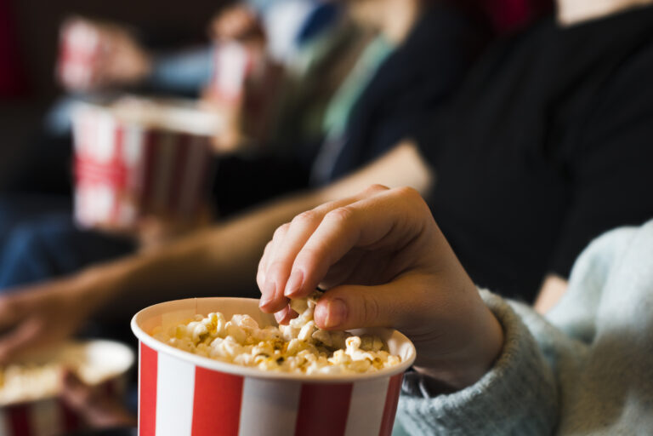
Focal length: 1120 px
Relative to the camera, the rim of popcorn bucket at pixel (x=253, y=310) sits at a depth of 58.0 cm.
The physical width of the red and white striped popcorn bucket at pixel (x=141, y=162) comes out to 15.7 cm.
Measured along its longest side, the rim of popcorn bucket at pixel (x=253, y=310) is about 13.8 cm.
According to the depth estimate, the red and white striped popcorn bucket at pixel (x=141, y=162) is 122.6 cm from the camera.
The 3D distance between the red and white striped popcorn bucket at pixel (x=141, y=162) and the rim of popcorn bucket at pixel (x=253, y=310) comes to 67.6 cm.
